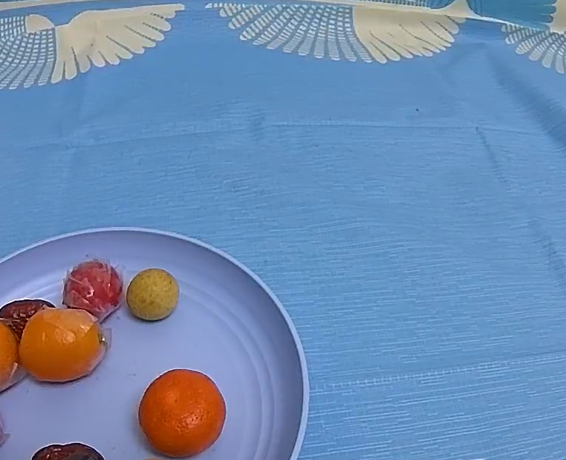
Question: Which would the camera see as farther away: the spot at (112,283) or the spot at (351,274)?
Answer: The spot at (351,274)

Question: Which would the camera see as farther away: the spot at (369,247) or the spot at (255,418)?
Answer: The spot at (369,247)

Question: Which would the camera see as farther away: the spot at (69,364) or the spot at (68,80)?
Answer: The spot at (68,80)

Question: Distance, the spot at (271,363) to the spot at (112,283), in cm?
Answer: 9.1cm

Question: How much distance lies between the spot at (68,80) and the spot at (69,364), point to point, in cm?
Answer: 32.7cm

